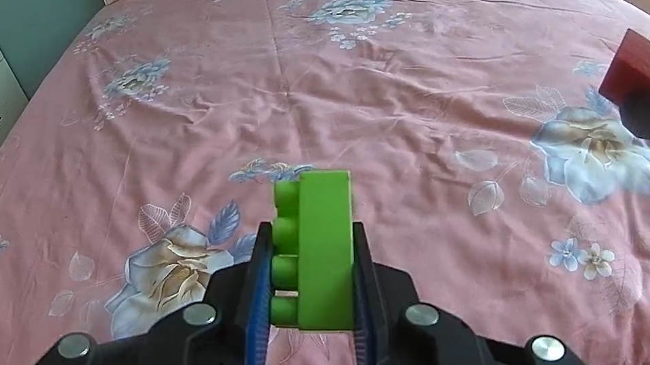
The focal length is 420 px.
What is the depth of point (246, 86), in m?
0.87
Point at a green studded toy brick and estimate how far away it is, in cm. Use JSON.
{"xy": [311, 227], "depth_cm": 10.5}
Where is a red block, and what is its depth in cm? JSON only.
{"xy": [642, 68], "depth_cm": 10.4}
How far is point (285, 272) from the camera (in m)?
0.10
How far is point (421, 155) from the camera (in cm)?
59.3
